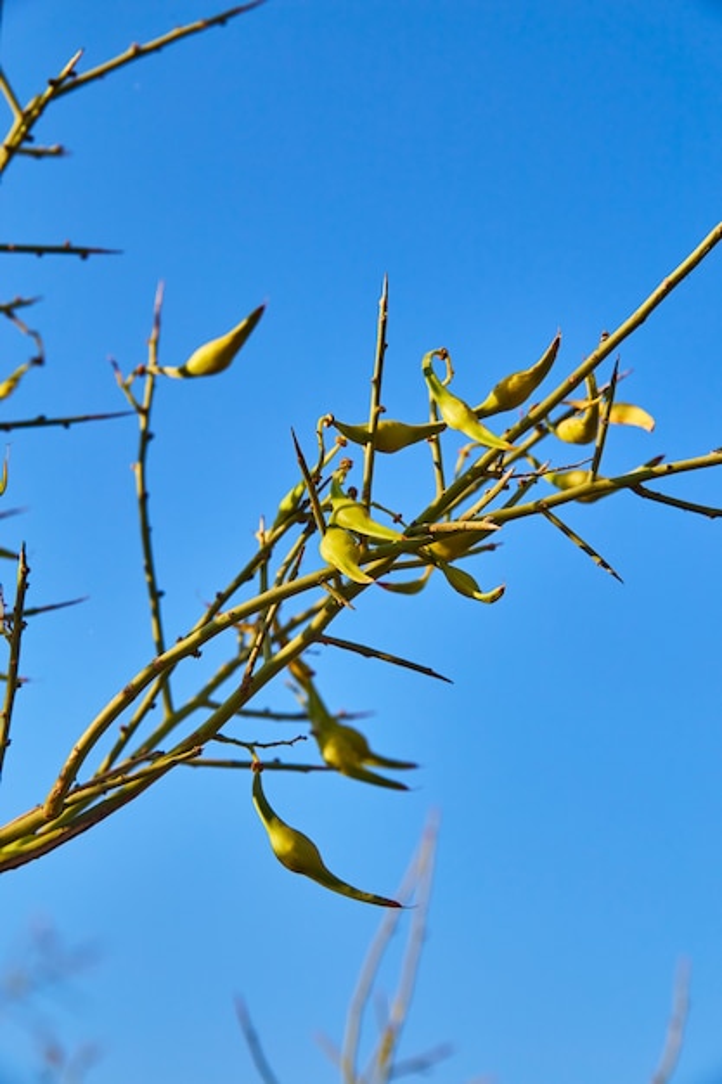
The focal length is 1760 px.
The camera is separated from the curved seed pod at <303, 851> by 17.3 inches.
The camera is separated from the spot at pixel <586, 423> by 19.6 inches.
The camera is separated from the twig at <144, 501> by 20.7 inches.
